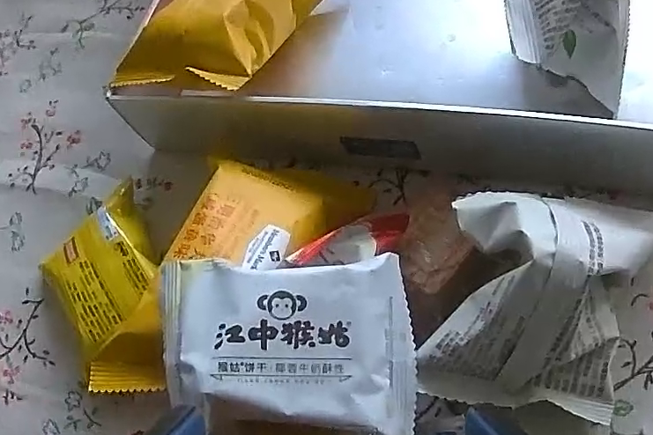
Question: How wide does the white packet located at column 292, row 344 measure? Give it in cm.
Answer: 4.8 centimetres

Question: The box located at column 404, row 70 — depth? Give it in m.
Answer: 0.295 metres

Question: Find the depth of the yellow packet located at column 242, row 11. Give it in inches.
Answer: 10.6 inches

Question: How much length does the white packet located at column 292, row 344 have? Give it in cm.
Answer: 8.2 centimetres

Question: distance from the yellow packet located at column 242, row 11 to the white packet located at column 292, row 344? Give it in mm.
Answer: 153 millimetres

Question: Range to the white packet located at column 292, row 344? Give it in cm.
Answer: 20.4 centimetres

